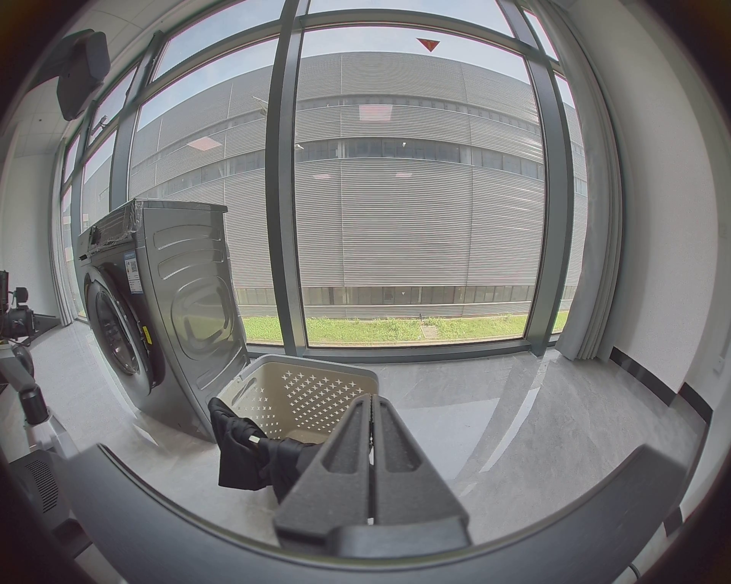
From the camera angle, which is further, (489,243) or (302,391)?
(489,243)

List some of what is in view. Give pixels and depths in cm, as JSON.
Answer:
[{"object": "basket", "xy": [305, 388], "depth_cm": 55.5}, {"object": "black garment", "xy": [244, 453], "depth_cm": 28.5}]

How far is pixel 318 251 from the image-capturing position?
3.172ft

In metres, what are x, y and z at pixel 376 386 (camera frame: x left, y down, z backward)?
(-0.027, 0.245, -0.482)

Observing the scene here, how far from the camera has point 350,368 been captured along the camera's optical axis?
1.659 ft

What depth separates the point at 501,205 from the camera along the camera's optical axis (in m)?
0.879

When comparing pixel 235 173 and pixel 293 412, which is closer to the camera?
pixel 293 412

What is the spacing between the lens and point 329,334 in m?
1.108

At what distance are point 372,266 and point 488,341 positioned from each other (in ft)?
2.895

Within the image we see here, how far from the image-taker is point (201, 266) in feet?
1.768

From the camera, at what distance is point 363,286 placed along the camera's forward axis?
1.021m

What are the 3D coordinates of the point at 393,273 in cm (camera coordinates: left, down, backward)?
(-13.9, -9.6, -99.8)

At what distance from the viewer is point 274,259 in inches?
31.97

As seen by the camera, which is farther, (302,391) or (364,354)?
(364,354)

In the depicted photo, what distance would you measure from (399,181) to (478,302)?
0.785m

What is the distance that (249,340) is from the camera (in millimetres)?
1125

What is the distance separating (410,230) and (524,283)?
2.609ft

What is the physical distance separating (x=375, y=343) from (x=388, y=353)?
0.097 metres
